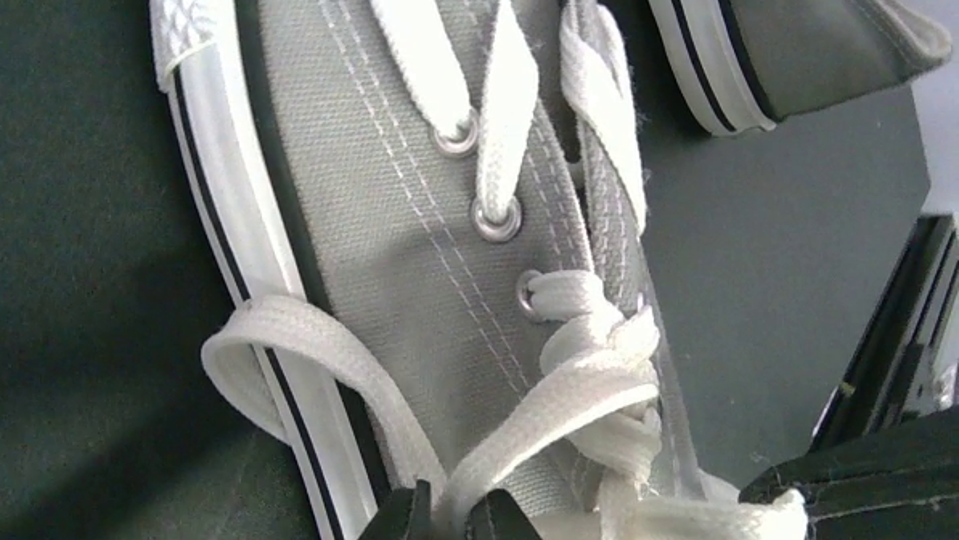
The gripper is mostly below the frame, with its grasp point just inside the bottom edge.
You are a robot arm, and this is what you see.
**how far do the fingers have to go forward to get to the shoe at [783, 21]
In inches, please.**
6.3

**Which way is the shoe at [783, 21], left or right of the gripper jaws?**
right

